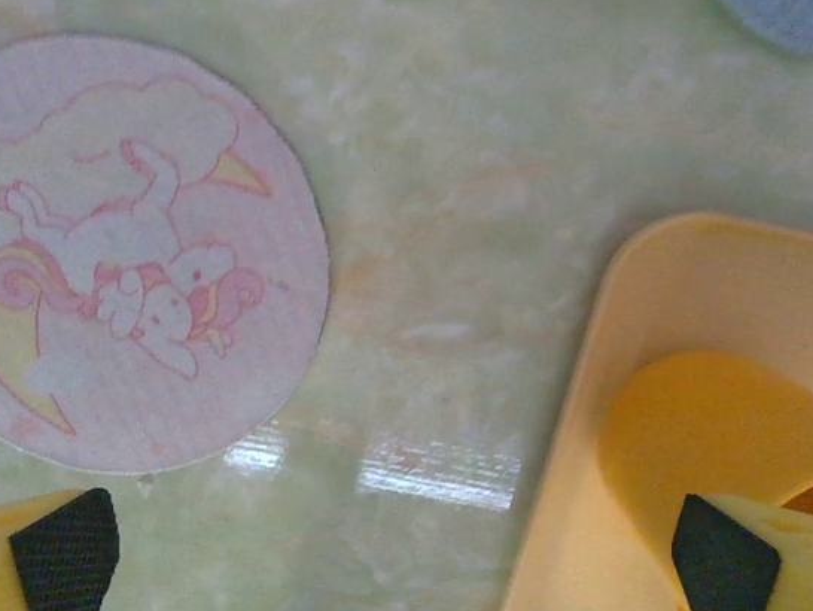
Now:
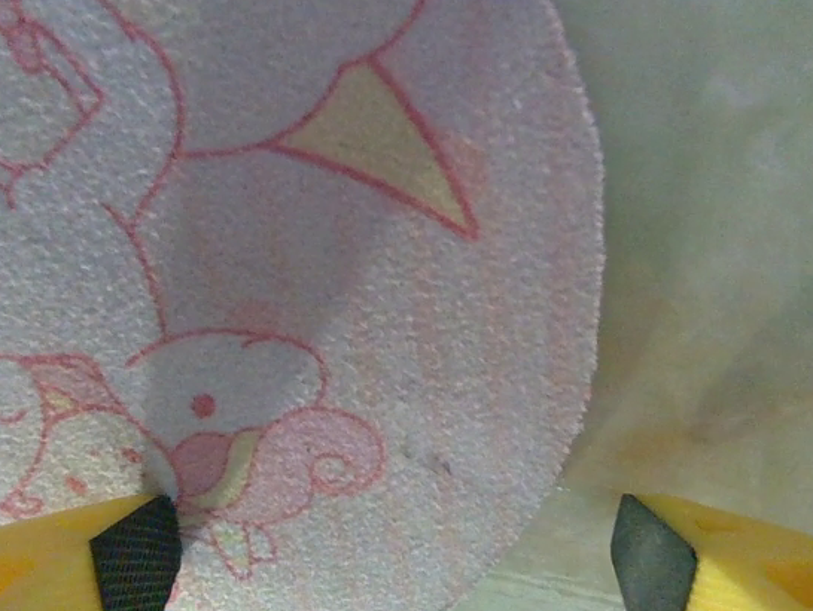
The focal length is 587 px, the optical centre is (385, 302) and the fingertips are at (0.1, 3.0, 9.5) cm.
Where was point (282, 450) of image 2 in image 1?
[227, 289]
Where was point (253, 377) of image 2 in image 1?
[213, 260]
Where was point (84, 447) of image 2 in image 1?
[157, 301]
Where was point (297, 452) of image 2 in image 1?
[232, 289]
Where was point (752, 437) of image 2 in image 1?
[401, 255]
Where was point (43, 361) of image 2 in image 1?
[143, 267]
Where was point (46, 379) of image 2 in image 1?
[144, 274]
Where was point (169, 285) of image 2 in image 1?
[181, 231]
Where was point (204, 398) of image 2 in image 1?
[197, 271]
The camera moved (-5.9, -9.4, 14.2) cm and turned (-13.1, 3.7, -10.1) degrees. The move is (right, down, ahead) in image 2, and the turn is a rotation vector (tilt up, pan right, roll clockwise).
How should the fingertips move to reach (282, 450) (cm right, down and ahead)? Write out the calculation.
Match in image 1: (227, 289)
Lens distortion: small
With the camera's turn undone = (227, 289) rotated by (13.1, -3.7, 10.1) degrees = (196, 117)
Disparity in y = 117 − 450 = -333 px
Pixels from centre = 117 − 302 = -185 px
Depth = (focal length × move down − pixels from centre × move ahead) / disparity = (587 × (-9.4) − (-185) × 14.2) / (-333) = (-5517.8 − (-2627)) / (-333) = -2890.8 / (-333) = 8.7 cm
Right of the camera = (x − centre x) × depth / focal length = (282 − 385) × 8.7 / 587 = -1.5 cm
Down from the camera = (y − centre y) × depth / focal length = (450 − 302) × 8.7 / 587 = 2.2 cm
Offset = (right, down, depth) − fingertips = (-1.5, 2.2, 8.7) − (0.1, 3.0, 9.5) = (-1.6, -0.8, -0.8) cm
Between the fingers? maybe
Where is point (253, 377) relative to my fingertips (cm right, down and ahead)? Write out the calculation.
Match in image 1: (213, 260)
Lens distortion: small
With the camera's turn undone = (213, 260) rotated by (13.1, -3.7, 10.1) degrees = (184, 83)
Disparity in y = 83 − 377 = -294 px
Pixels from centre = 83 − 302 = -219 px
Depth = (focal length × move down − pixels from centre × move ahead) / disparity = (587 × (-9.4) − (-219) × 14.2) / (-294) = (-5517.8 − (-3109.8)) / (-294) = -2408 / (-294) = 8.2 cm
Right of the camera = (x − centre x) × depth / focal length = (253 − 385) × 8.2 / 587 = -1.8 cm
Down from the camera = (y − centre y) × depth / focal length = (377 − 302) × 8.2 / 587 = 1.0 cm
Offset = (right, down, depth) − fingertips = (-1.8, 1.0, 8.2) − (0.1, 3.0, 9.5) = (-1.9, -2.0, -1.3) cm
Between the fingers? no
